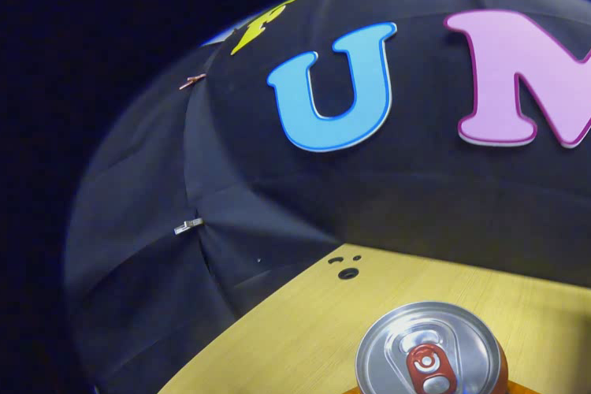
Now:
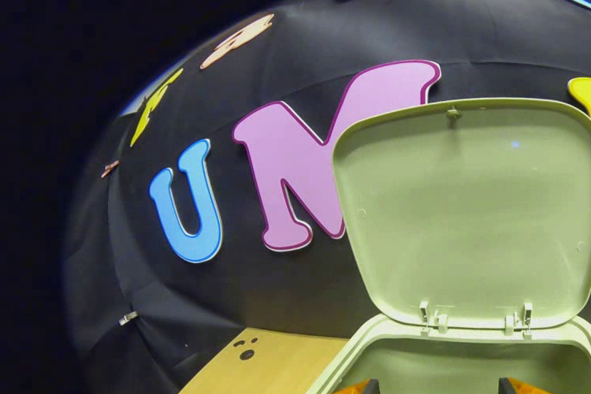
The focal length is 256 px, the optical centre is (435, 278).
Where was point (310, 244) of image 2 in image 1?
[529, 145]
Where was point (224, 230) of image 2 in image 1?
[393, 111]
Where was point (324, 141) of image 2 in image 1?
[580, 60]
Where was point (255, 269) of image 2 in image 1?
[419, 166]
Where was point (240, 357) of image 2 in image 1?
[339, 275]
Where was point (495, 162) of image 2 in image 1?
out of view
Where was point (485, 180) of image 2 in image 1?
out of view
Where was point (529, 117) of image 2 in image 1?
out of view
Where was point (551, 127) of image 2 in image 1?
out of view
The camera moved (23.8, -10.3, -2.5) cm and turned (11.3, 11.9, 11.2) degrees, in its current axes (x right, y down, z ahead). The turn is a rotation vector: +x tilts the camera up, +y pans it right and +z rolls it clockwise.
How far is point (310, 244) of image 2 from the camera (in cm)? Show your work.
Same point in image 1: (529, 145)
Lens distortion: too large to triangulate
Depth by eye ≈ 39.7 cm
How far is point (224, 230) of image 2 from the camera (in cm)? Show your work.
Same point in image 1: (393, 111)
Lens distortion: too large to triangulate
Depth by eye ≈ 38.3 cm
